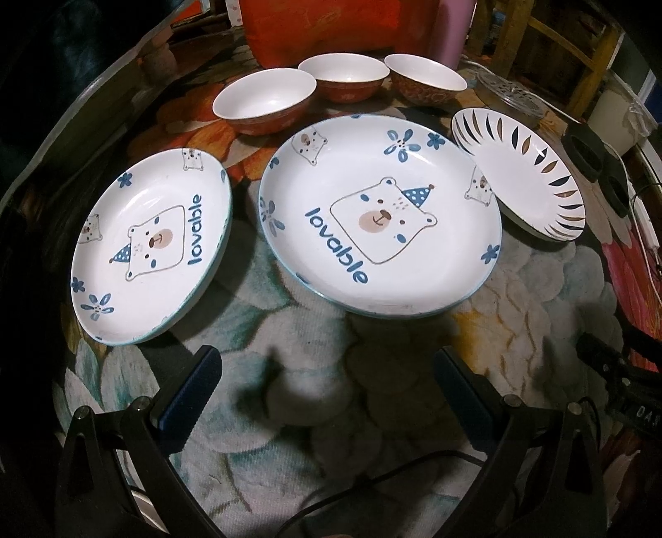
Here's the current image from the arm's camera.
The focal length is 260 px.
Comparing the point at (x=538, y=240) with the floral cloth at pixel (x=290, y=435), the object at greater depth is the point at (x=538, y=240).
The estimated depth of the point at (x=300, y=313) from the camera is 17.5 cm.
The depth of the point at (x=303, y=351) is 16.5 cm.
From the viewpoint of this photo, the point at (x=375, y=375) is 16.0 cm away.
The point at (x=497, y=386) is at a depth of 15.3 cm.
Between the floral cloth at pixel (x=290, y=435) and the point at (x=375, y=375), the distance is 7.0 cm.
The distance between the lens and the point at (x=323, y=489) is 12.9 cm.
